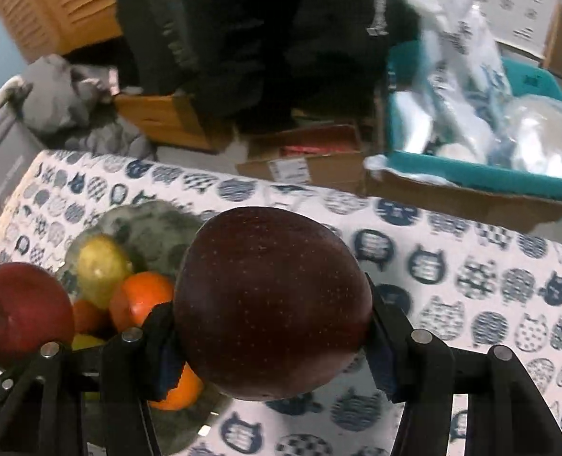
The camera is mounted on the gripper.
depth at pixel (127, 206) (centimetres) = 32
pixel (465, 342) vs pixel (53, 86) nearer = pixel (465, 342)
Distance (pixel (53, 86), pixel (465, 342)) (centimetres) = 92
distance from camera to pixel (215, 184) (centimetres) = 30
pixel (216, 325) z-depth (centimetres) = 7
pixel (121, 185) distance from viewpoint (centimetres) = 33
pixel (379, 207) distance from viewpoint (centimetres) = 25
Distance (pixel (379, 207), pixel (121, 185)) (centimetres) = 30
